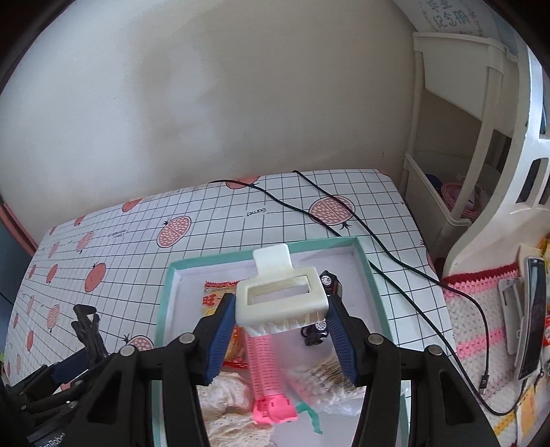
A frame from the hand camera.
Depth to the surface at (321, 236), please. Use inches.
about 10.8 in
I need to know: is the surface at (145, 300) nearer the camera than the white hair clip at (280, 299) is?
nope
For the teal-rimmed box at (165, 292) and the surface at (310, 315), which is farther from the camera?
the teal-rimmed box at (165, 292)
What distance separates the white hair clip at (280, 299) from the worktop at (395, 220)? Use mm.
about 243 mm
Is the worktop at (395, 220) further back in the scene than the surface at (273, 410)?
yep
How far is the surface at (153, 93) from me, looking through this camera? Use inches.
about 11.7 in
